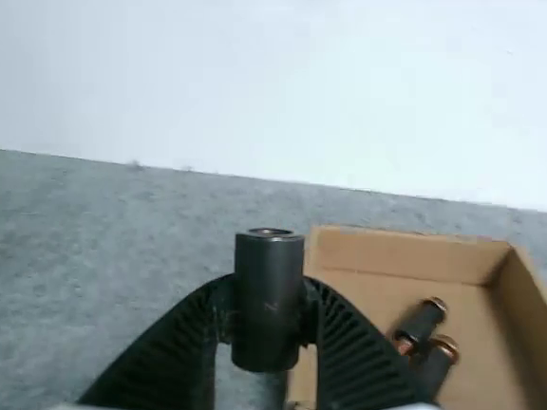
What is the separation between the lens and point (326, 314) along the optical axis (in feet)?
0.358

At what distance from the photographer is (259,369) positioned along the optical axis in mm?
115

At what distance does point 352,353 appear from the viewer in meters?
0.093

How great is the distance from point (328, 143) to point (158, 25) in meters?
0.202

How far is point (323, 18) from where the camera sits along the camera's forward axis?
0.383m

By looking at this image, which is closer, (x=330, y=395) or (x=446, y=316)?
(x=330, y=395)

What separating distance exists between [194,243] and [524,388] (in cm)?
26.3

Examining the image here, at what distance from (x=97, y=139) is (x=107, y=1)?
150 mm

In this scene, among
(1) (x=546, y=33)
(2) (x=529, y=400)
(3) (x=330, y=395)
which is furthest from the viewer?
(1) (x=546, y=33)

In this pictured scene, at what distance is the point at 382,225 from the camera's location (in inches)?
15.83

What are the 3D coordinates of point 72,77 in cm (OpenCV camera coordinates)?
(-21.3, -13.6, 46.7)

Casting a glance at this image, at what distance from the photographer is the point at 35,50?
462 mm

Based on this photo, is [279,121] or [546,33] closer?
[546,33]

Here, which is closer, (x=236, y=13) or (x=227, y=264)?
(x=227, y=264)

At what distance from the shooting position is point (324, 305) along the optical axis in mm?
113

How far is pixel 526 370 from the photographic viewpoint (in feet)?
0.862

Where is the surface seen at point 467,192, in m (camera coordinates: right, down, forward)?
(0.200, -0.013, 0.434)

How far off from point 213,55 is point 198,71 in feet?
0.078

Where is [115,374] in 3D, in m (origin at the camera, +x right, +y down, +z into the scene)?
(-0.030, 0.032, 0.083)

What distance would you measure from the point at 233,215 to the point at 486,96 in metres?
0.258

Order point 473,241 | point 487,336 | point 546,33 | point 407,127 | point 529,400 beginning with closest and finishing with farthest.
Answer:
point 529,400
point 487,336
point 473,241
point 546,33
point 407,127

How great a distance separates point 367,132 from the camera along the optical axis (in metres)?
0.426

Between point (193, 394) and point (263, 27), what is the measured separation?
0.374 metres
